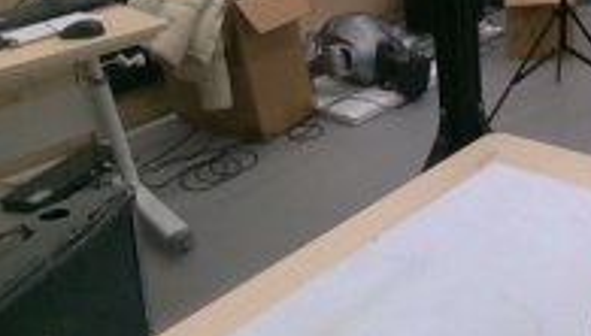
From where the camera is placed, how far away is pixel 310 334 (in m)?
0.535

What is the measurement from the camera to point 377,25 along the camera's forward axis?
2707 mm

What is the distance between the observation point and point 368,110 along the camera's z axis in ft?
8.238

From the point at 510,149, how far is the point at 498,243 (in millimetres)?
233

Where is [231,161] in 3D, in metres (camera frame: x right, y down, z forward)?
(-0.213, -0.021, 2.358)

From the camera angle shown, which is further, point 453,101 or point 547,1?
point 547,1

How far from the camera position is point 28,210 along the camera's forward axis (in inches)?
89.72

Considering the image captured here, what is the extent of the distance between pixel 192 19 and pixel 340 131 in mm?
653

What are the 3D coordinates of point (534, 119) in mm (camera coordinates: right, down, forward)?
(864, -176, 2276)

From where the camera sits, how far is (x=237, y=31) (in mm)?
2260

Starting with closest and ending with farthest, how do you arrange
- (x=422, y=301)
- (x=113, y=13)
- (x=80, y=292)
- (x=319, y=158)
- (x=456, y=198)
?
(x=80, y=292), (x=422, y=301), (x=456, y=198), (x=113, y=13), (x=319, y=158)

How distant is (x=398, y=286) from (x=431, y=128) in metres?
1.829

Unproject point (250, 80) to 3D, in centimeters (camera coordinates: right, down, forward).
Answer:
(-14.9, -30.6, 233.8)

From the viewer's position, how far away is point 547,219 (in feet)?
2.029

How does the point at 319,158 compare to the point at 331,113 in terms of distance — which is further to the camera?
the point at 331,113

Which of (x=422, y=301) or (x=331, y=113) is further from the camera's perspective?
(x=331, y=113)

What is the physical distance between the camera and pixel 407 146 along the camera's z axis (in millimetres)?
2235

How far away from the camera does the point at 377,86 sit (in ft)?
8.875

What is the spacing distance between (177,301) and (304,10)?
1173 mm

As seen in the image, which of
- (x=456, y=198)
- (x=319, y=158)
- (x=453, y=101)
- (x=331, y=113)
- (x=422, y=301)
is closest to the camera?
(x=422, y=301)

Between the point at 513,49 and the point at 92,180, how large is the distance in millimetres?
1779

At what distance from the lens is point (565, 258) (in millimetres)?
558

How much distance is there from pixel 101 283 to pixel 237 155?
232.6cm
